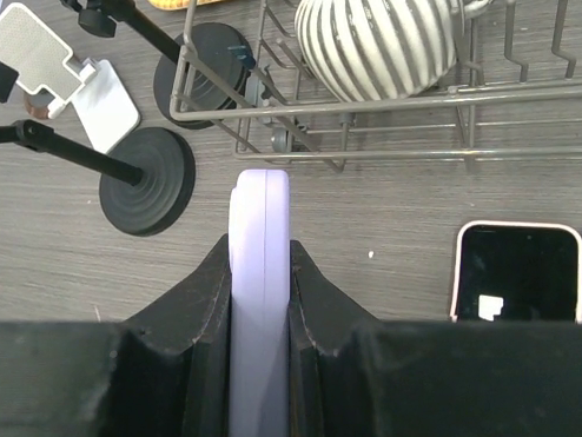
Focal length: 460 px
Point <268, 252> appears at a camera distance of 9.5 cm.
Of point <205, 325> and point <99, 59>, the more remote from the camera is point <99, 59>.
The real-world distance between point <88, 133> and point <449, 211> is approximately 38.5 cm.
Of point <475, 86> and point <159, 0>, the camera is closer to point <475, 86>.
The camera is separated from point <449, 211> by 34.2 cm.
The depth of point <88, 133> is 49.8 cm.
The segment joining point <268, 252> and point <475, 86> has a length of 29.9 cm.
